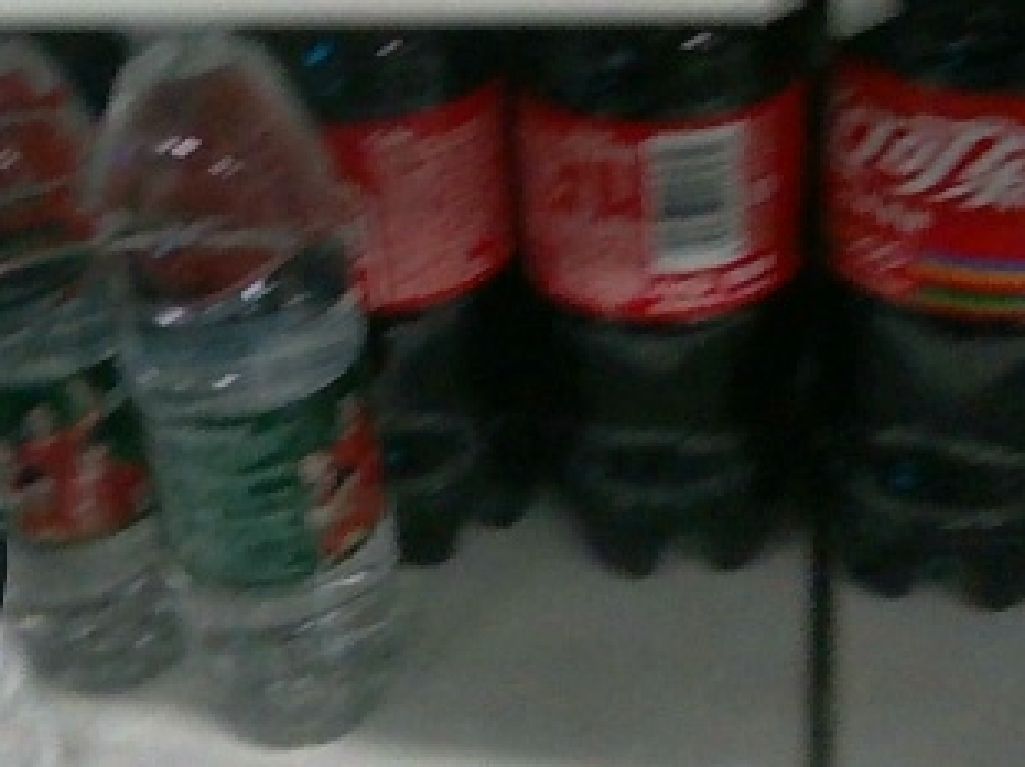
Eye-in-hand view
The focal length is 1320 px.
the dark green label seen at (272,497) width (real): 0.055 m
the dark green label seen at (272,497) depth from viewpoint: 0.320 m
